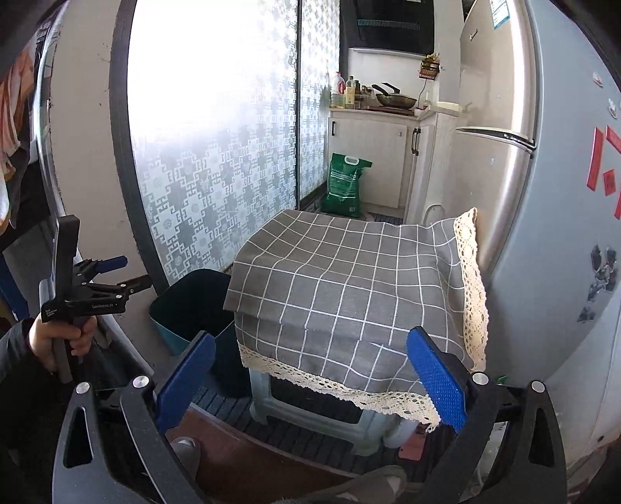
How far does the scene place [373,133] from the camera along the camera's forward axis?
1347 mm

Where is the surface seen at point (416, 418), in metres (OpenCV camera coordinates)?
(0.144, 0.211, 0.245)

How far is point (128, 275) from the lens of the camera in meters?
0.42

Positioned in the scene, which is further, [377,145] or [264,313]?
[377,145]

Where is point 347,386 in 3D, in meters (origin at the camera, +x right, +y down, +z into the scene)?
(0.046, 0.152, 0.260)

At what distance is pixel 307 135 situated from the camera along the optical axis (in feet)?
4.23

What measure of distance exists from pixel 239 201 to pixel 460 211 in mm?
713

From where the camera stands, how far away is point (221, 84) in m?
0.55

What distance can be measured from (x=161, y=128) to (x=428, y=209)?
2.594 ft

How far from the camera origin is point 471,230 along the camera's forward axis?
28.6 cm

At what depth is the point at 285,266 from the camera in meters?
0.32

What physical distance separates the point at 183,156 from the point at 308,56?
1.08 meters

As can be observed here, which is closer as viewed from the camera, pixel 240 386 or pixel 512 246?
pixel 512 246

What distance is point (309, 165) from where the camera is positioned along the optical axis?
1437 mm

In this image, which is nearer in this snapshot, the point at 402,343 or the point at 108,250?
the point at 402,343

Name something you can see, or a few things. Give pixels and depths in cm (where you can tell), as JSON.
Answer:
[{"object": "bin", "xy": [194, 306], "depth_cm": 62.5}, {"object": "grey checked cloth", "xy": [349, 283], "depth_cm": 28.8}, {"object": "silver fridge", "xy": [543, 194]}]

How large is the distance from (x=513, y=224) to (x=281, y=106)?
1.00 meters

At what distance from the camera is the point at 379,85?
4.850 feet
